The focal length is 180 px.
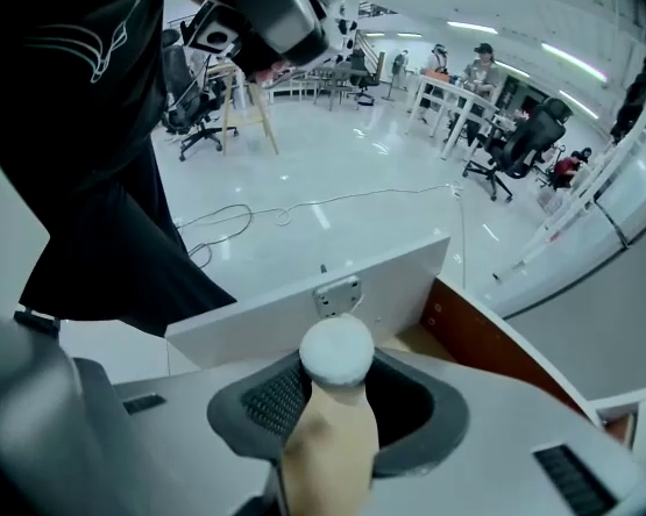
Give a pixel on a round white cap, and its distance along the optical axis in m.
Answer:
(338,351), 0.085 m

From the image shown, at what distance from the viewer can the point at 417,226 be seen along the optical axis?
3.211 ft

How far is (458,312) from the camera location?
0.605ft

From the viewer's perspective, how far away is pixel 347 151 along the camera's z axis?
1367mm

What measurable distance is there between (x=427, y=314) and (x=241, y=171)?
54.79 inches

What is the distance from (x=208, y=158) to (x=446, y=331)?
1830 mm

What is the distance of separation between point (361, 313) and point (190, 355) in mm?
188

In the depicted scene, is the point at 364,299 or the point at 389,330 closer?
the point at 364,299

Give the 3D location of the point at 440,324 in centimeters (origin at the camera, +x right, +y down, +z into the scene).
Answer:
(17.4, 10.1, 22.0)

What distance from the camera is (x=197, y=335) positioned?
0.436 ft

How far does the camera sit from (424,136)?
5.881 feet

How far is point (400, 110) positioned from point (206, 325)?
12.084 ft

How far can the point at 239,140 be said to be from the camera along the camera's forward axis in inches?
55.84

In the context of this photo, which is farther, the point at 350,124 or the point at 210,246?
the point at 350,124

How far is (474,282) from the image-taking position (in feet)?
2.643

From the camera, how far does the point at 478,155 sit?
1.693 meters

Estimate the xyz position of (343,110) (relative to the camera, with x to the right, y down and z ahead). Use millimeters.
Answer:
(254, -2026, 1988)

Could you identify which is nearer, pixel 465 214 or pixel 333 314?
pixel 333 314
